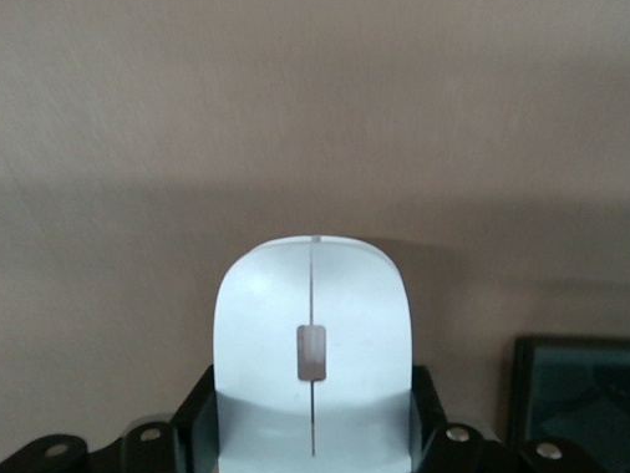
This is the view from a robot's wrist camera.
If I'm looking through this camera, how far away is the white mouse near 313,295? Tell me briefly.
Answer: 13.7 centimetres or so.
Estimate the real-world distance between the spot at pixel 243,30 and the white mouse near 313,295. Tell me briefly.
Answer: Straight line: 9.0 centimetres.
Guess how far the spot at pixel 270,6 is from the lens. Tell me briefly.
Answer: 15.6 centimetres, roughly.
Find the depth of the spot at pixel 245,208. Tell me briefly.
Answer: The spot at pixel 245,208 sits about 16.5 centimetres away.
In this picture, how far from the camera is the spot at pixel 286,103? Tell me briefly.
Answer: About 16.0 centimetres.
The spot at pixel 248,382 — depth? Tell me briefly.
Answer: 14.0 centimetres or so.
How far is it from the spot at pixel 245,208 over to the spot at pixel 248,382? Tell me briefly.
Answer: ~5.7 centimetres
